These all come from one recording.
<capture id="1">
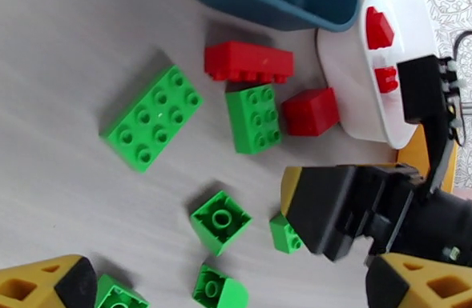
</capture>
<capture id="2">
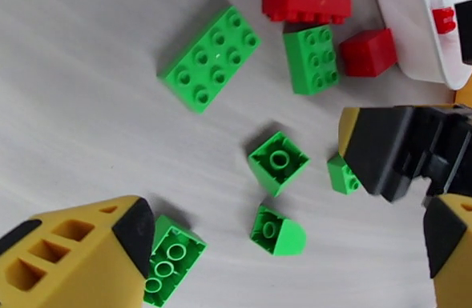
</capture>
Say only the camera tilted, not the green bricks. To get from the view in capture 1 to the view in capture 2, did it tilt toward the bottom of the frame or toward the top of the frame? Toward the bottom of the frame.
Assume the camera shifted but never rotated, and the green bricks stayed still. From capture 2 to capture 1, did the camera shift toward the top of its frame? Yes.
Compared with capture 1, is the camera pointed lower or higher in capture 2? Lower.
